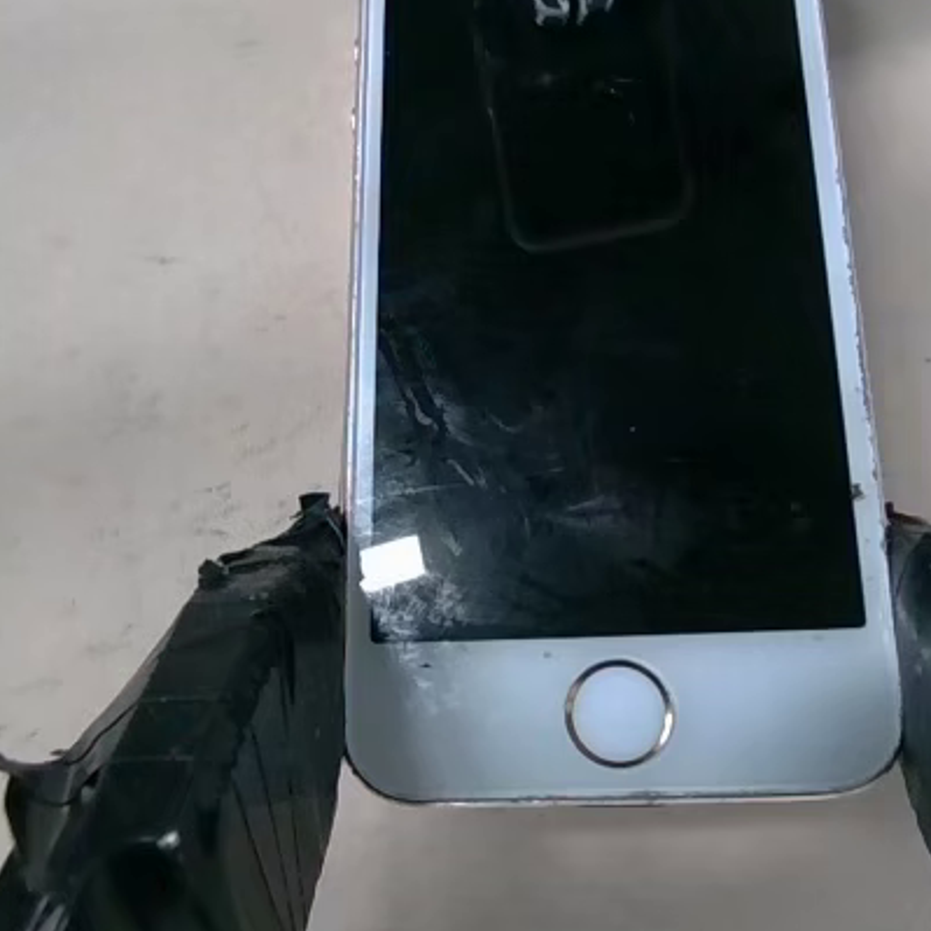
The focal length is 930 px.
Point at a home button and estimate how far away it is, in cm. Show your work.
Pixel: (619, 712)
Opposite edges: (565, 714), (673, 714)
Apparent span = 673 - 565 = 108 px
Physical span ≈ 1.0 cm
Distance = focal length · physical span / apparent span = 930 · 1.0 / 108 = 8.6 cm
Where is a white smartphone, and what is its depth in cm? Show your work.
Pixel: (619, 561)
Opposite edges: (353, 361), (862, 361)
Apparent span = 862 - 353 = 509 px
Physical span ≈ 5.4 cm
Distance = focal length · physical span / apparent span = 930 · 5.4 / 509 = 9.9 cm
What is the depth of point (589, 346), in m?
0.099
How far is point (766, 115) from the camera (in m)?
0.103
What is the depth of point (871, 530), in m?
0.091
